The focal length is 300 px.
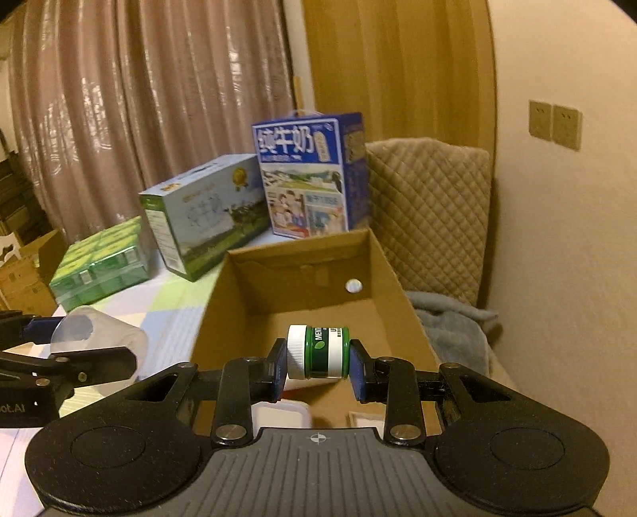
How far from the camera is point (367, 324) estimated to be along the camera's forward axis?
44.7 centimetres

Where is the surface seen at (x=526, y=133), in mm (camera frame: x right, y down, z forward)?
(519, -357, 547)

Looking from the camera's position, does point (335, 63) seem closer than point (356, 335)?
No

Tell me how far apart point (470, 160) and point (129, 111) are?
154.4 cm

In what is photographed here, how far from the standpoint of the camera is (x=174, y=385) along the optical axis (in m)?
0.07

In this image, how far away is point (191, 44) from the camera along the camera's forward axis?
104.1 cm

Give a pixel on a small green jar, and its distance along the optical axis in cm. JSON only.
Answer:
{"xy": [318, 352], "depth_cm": 13.5}

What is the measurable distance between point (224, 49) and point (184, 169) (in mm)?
675

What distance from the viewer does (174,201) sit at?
1.713ft

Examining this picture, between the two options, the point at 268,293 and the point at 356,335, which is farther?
the point at 268,293

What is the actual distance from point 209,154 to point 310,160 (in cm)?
106.7

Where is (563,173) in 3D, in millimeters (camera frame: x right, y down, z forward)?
(544, -227, 465)

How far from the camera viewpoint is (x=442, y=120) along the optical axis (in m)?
0.64

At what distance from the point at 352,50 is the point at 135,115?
1.21 m

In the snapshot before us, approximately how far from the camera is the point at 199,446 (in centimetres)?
5.0

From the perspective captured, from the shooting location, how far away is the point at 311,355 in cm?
13.4

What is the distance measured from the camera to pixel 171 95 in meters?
1.20

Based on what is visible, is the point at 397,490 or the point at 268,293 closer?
the point at 397,490
